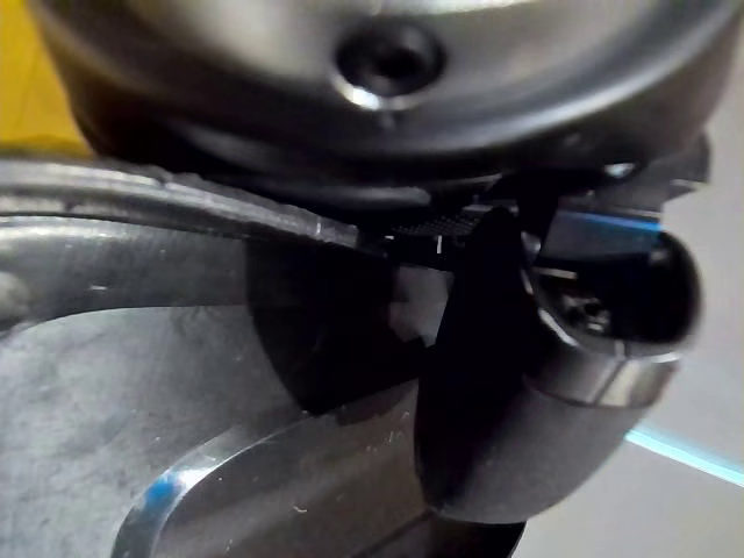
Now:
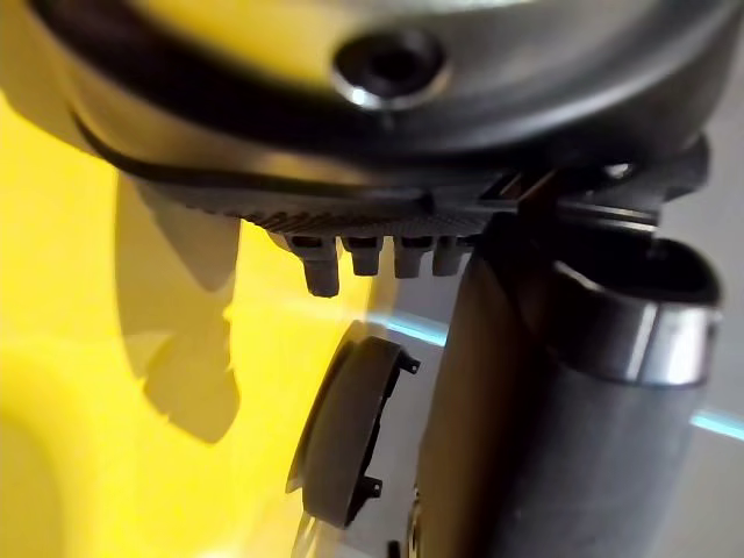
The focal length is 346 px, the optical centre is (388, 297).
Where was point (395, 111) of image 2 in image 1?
moved
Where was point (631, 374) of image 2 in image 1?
moved
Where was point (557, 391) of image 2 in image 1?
on the gripper
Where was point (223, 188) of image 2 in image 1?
on the gripper
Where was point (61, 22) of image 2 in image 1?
on the gripper
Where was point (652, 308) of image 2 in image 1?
moved
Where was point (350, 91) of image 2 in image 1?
moved
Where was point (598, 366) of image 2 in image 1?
on the gripper
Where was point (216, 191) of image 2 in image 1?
on the gripper
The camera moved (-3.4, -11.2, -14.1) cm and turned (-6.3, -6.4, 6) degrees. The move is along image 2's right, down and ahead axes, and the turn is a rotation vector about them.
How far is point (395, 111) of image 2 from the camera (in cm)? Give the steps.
Same point in image 1: it moved, so can't triangulate
Depth ≈ 4.3 cm
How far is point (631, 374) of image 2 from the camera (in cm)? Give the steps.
Same point in image 1: it moved, so can't triangulate
Depth ≈ 4.1 cm
